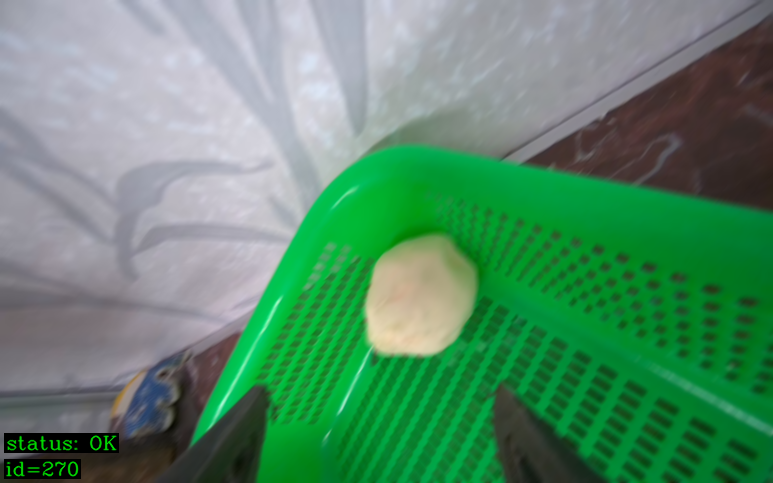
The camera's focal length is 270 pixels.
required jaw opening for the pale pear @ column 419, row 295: 68 mm
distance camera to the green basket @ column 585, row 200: 98 mm
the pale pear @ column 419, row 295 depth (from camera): 157 mm
